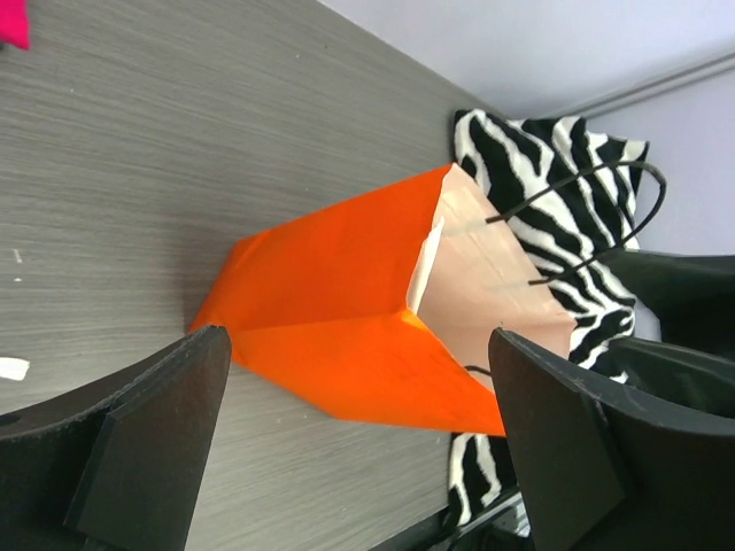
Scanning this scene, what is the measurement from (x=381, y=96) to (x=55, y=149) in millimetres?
439

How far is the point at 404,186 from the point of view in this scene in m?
0.30

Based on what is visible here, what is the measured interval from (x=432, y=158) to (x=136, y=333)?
0.53 metres

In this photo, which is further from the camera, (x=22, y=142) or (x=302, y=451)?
(x=302, y=451)

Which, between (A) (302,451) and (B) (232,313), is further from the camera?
(A) (302,451)

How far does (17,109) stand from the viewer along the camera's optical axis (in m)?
0.34

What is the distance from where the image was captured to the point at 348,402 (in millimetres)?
421

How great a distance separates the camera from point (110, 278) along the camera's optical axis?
14.78 inches

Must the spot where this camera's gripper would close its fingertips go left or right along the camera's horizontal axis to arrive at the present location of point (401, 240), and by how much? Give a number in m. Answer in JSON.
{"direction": "right", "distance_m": 0.023}

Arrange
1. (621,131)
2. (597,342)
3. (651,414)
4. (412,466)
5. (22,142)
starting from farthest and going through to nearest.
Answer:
(621,131) → (597,342) → (412,466) → (22,142) → (651,414)

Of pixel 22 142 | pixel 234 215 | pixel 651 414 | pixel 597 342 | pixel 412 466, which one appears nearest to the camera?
pixel 651 414

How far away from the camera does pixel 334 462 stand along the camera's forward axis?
0.52 meters

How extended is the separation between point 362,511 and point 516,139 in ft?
1.99

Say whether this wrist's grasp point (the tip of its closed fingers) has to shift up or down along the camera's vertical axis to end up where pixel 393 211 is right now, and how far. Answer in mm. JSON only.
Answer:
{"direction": "up", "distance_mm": 61}

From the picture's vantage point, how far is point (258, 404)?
1.511ft

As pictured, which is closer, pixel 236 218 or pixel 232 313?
pixel 232 313

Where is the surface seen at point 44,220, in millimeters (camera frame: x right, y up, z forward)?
(-252, 44, 347)

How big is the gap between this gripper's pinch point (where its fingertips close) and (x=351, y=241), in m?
0.17

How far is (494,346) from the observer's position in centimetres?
14.3

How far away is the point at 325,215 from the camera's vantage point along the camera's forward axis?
35.7cm

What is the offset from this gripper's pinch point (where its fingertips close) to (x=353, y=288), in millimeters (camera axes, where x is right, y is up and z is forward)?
(-6, 12, 126)

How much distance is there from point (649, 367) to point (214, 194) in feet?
1.30

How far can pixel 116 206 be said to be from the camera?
15.20 inches

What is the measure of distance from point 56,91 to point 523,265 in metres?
0.40

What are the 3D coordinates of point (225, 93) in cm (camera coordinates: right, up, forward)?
(-15.2, 19.6, 47.5)

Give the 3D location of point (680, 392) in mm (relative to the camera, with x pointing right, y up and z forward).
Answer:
(164, -60, 235)

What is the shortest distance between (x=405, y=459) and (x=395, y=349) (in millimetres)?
398
